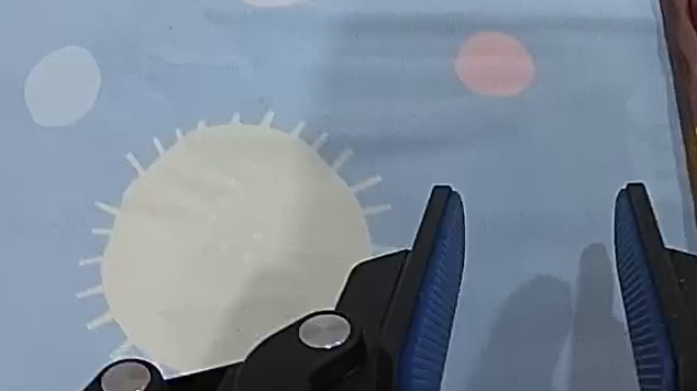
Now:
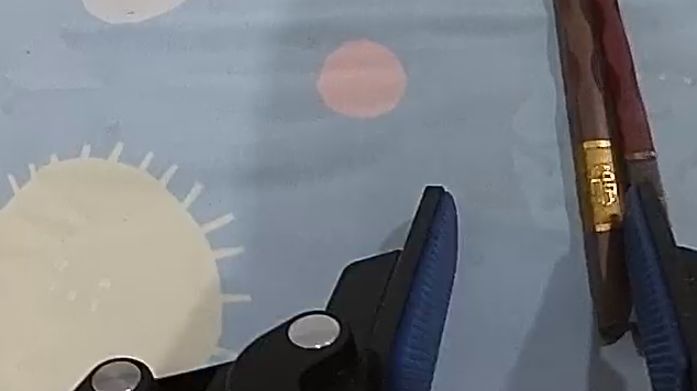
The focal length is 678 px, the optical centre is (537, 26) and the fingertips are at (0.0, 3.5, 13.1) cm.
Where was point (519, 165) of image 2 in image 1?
[631, 145]
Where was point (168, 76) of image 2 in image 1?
[315, 55]
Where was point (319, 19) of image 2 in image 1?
[451, 12]
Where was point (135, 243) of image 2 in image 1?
[287, 201]
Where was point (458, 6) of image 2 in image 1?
[575, 7]
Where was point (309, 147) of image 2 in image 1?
[450, 121]
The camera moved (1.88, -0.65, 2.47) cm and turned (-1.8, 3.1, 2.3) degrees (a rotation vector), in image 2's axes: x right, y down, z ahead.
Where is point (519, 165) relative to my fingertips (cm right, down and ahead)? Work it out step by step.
In image 1: (631, 145)
Lens distortion: small
With the camera's turn undone = (631, 145) rotated by (1.8, -3.1, -2.3) degrees = (598, 119)
Disparity in x = 598 - 519 = 79 px
Pixels from centre = 598 - 537 = 61 px
Depth = (focal length * move right - pixels from centre * move ahead) / disparity = (678 * 1.88 - 61 * 2.47) / 79 = (1274.64 - 150.67) / 79 = 1123.97 / 79 = 14.2 cm
Right of the camera = (x - centre x) * depth / focal length = (519 - 537) * 14.2 / 678 = -0.4 cm
Down from the camera = (y - centre y) * depth / focal length = (165 - 26) * 14.2 / 678 = 2.9 cm
From the fingertips = (right, down, depth) - fingertips = (-0.4, 2.9, 14.2) - (0.0, 3.5, 13.1) = (-0.4, -0.6, 1.1) cm
Between the fingers? maybe
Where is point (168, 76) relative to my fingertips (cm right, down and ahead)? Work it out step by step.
In image 1: (315, 55)
Lens distortion: too large to triangulate
Estimated depth: about 13.6 cm
Right of the camera: about -8.3 cm
Down from the camera: about 1.1 cm
From the fingertips = (right, down, depth) - fingertips = (-8.3, 1.1, 13.6) - (0.0, 3.5, 13.1) = (-8.3, -2.4, 0.5) cm
Between the fingers? no
